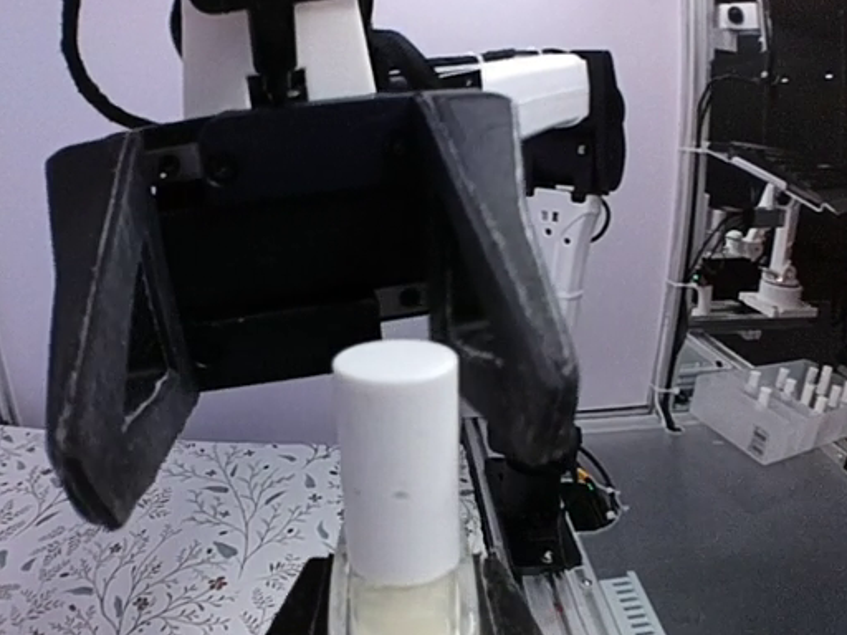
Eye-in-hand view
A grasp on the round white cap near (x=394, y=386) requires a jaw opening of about 1.5 centimetres.
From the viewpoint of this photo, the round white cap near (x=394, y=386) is 6.3 centimetres away.
